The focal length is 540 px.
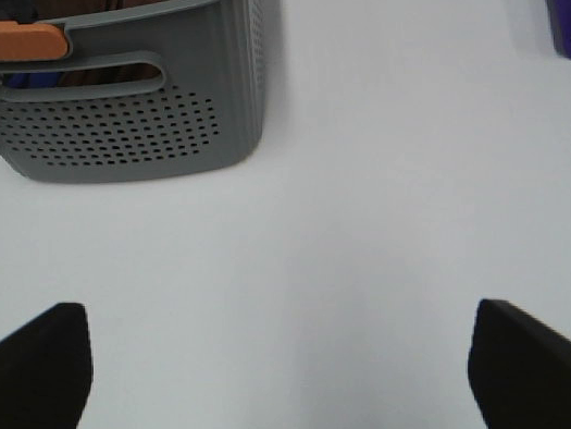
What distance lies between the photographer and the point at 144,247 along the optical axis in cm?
44.9

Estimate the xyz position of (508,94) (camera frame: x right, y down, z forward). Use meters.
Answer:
(0.213, -0.115, 0.515)

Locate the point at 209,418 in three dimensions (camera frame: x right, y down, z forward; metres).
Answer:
(-0.053, 0.143, 0.383)

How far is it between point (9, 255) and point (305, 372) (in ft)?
0.862

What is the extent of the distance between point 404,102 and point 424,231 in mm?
137

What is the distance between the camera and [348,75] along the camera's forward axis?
20.90 inches

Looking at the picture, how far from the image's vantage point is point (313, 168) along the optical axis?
1.580ft

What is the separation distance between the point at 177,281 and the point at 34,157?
154 mm

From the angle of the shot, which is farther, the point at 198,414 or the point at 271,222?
the point at 271,222

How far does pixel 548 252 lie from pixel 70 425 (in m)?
0.415

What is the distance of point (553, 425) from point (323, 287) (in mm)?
336

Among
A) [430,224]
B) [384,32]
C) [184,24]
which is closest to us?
[184,24]

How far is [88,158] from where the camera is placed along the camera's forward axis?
43.5 centimetres

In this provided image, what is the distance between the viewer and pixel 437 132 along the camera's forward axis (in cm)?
49.6

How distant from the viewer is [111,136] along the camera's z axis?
1.353 ft

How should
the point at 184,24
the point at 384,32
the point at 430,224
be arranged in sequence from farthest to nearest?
the point at 384,32
the point at 430,224
the point at 184,24

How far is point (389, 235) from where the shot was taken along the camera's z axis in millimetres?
448

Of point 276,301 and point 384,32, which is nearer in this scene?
point 276,301

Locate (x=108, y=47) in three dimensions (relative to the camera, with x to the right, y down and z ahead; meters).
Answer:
(-0.109, -0.103, 0.328)

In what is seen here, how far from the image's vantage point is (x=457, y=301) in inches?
16.53

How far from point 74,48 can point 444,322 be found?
12.60 inches

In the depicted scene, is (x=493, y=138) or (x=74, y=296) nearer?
(x=74, y=296)

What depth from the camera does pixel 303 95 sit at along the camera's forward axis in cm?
52.1
